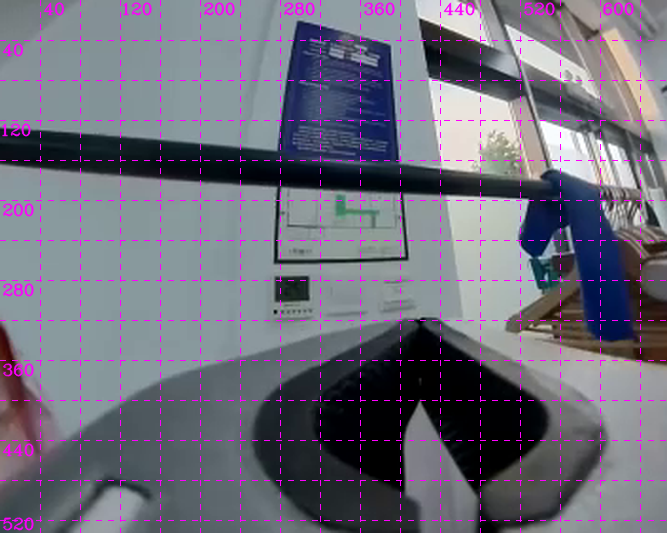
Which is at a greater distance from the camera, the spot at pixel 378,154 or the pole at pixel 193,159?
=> the spot at pixel 378,154
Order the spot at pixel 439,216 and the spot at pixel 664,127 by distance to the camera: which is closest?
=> That's the spot at pixel 439,216.
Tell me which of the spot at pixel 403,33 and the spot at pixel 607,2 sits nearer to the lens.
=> The spot at pixel 403,33, I think.
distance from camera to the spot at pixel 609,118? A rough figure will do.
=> Close to 1491mm.
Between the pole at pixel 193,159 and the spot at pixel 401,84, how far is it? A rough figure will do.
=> Somewhere around 750mm.
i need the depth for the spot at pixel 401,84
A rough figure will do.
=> About 699mm from the camera.
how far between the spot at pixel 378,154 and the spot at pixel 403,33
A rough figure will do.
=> The distance is about 508mm.
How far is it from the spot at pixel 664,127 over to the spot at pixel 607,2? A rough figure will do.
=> About 2126mm, straight-line.
